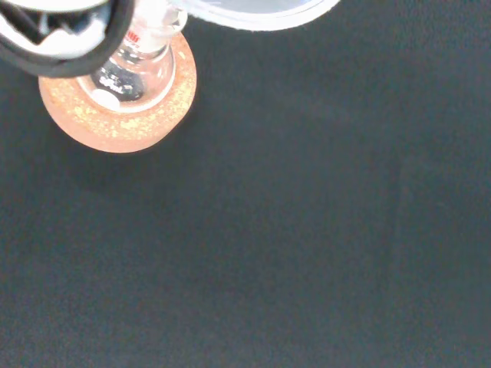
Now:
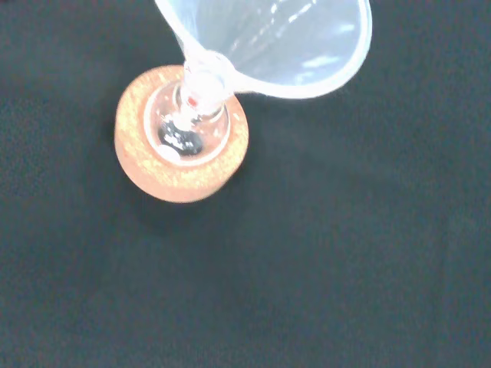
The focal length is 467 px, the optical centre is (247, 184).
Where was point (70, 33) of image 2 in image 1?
out of view
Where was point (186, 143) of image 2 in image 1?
[124, 86]
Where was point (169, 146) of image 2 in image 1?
[105, 90]
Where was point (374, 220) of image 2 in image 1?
[329, 166]
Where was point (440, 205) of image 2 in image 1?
[394, 147]
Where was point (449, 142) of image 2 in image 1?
[405, 82]
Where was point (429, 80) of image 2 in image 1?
[387, 13]
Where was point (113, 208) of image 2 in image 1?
[44, 161]
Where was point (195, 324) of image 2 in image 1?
[143, 283]
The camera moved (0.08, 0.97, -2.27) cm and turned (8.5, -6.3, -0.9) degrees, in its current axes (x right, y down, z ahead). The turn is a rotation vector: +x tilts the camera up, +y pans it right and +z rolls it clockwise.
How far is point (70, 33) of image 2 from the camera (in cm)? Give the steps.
Match in image 1: out of view, so can't triangulate
Depth by eye ≈ 30.3 cm
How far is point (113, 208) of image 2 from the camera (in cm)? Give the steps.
Match in image 1: (44, 161)
Lens distortion: small
With the camera's turn undone = (44, 161) rotated by (-8.5, 6.3, 0.9) degrees = (102, 227)
Parallax in y = 227 − 208 = 19 px
Pixels from centre = 227 − 184 = 43 px
Depth = (focal length × move down − pixels from centre × move ahead) ÷ parallax = (467 × 0.97 − 43 × (-2.27)) ÷ 19 = (452.99 − (-97.61)) ÷ 19 = 550.6 ÷ 19 = 29.0 cm
